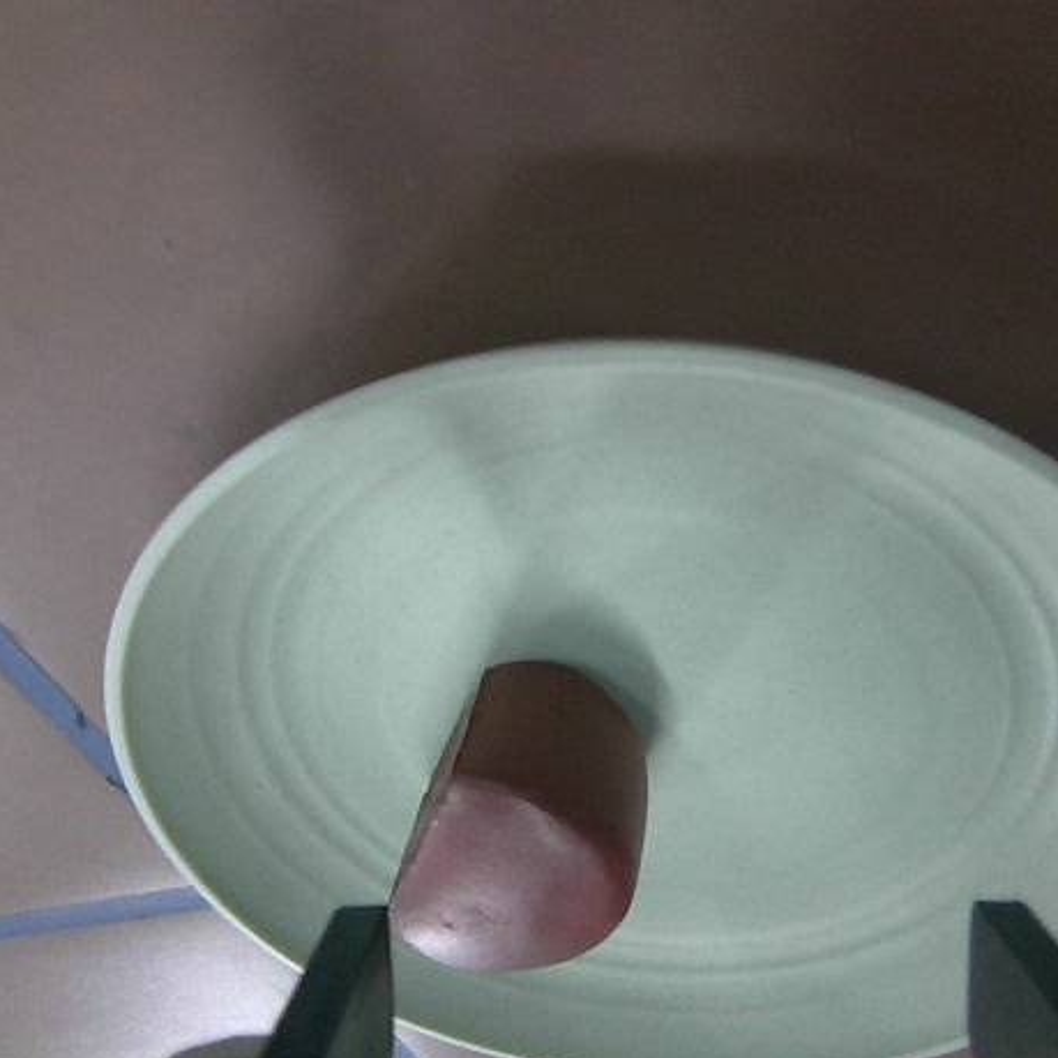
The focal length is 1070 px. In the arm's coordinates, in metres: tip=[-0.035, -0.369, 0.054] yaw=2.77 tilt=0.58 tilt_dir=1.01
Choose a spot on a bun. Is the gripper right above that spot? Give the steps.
Bun: pixel (526, 819)
Spot straight below the gripper: (690, 680)
Gap right in the picture ≈ -0.026 m
Gap up in the picture ≈ 0.001 m
Picture right, in the arm's axes = (cos(yaw), sin(yaw)) = (cos(2.77), sin(2.77)) = (-0.932, 0.363)
Picture up, in the arm's axes = (-sin(yaw), cos(yaw)) = (-0.363, -0.932)
Move = gap right × picture right + gap up × picture up = -0.026 × (-0.932, 0.363) + 0.001 × (-0.363, -0.932) = (0.024, -0.010) m
Goal = tip + move = (-0.035, -0.369) + (0.024, -0.010) = (-0.011, -0.379) m
Length of the move = √(0.024² + (-0.010)²) = 0.026 m
Lined up (within 0.02 m)? 0.026 ≥ 0.02, so no
